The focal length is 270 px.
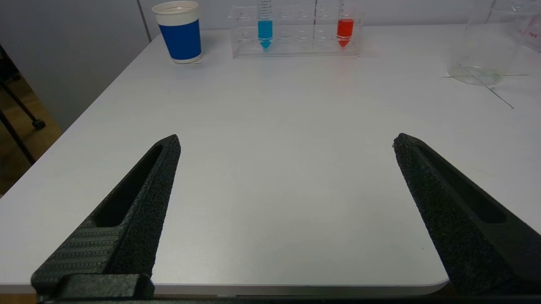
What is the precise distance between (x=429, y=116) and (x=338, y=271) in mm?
260

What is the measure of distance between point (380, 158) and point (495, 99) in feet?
0.755

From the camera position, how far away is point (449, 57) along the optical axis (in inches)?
19.69

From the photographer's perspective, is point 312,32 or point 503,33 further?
point 312,32

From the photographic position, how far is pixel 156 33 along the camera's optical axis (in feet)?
2.315

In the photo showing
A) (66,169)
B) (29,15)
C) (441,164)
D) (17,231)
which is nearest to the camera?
(441,164)

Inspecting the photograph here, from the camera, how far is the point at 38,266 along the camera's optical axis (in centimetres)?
22.5

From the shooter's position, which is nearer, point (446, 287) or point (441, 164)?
point (441, 164)

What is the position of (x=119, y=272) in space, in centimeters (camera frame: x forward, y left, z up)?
(6.7, 3.7, -3.0)

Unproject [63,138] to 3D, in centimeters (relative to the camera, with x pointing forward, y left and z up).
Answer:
(35.9, 27.2, 1.5)

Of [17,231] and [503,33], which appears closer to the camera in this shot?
[17,231]

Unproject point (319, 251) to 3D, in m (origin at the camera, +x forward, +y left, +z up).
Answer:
(0.227, -0.043, -0.085)

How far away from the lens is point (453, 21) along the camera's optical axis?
64.3cm

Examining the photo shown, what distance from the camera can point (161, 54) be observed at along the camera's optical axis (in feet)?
1.837

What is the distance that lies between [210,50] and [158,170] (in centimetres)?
52.6

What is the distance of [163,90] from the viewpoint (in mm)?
442

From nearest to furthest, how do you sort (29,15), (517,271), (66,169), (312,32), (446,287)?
(517,271)
(446,287)
(66,169)
(312,32)
(29,15)

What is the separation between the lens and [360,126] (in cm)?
35.2

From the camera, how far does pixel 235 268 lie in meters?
0.219

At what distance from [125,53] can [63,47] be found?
17.1cm

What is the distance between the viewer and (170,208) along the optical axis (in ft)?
0.870

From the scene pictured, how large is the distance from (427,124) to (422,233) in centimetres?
17.0

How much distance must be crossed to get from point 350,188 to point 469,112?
8.93 inches
